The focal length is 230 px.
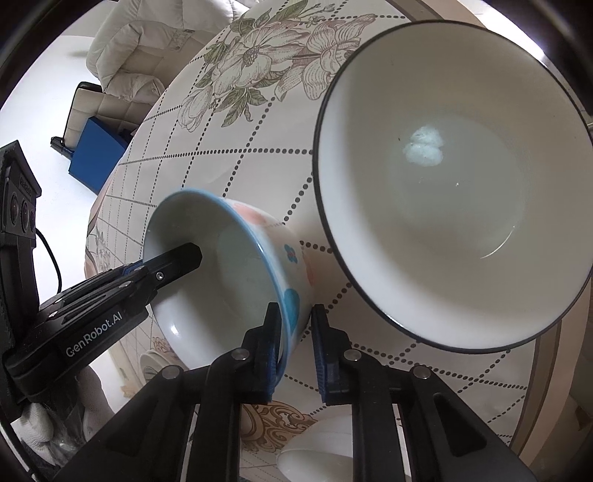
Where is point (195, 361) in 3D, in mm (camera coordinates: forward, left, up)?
(125, 64, -71)

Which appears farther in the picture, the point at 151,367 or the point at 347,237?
the point at 151,367

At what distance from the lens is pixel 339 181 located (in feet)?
0.218

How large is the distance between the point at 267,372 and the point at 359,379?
0.032m

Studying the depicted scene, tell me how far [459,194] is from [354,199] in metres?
0.065

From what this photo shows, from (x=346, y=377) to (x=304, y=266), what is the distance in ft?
0.185

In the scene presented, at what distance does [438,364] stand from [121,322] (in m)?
0.164

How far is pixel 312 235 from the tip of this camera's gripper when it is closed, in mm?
47

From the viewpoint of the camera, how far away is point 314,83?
11.1 cm

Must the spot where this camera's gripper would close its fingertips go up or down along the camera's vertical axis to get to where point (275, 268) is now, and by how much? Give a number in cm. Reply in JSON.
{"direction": "up", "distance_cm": 3.1}

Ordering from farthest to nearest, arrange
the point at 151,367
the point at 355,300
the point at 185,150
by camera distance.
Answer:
the point at 151,367
the point at 185,150
the point at 355,300

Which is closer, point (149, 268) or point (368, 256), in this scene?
point (368, 256)

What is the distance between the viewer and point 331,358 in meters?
0.078

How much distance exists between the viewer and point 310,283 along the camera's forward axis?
12.0 centimetres

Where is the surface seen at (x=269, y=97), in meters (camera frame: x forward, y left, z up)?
(0.127, 0.017, 0.104)

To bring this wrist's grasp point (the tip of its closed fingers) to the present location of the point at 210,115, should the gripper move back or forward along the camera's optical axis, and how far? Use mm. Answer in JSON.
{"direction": "forward", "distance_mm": 25}

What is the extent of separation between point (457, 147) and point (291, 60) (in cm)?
11.7

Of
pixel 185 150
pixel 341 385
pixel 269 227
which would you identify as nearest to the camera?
pixel 341 385

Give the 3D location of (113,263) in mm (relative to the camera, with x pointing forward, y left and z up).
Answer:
(338, 352, -22)

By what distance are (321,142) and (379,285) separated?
46mm

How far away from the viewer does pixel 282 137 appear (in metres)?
0.129

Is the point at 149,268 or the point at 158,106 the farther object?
the point at 158,106

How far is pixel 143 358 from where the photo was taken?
0.228 m

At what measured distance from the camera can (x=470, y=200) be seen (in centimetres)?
8.6

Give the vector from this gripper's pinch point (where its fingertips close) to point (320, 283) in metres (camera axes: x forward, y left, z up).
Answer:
(0.005, -0.014, 0.018)

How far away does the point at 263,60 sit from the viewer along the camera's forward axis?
4.84 inches

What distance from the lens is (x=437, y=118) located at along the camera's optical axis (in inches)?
3.33
